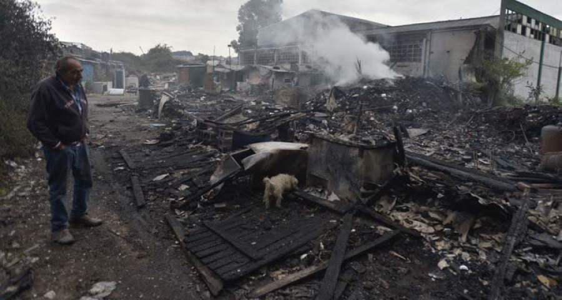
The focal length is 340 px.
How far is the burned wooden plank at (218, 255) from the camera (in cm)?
333.6
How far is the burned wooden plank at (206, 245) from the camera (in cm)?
352.3
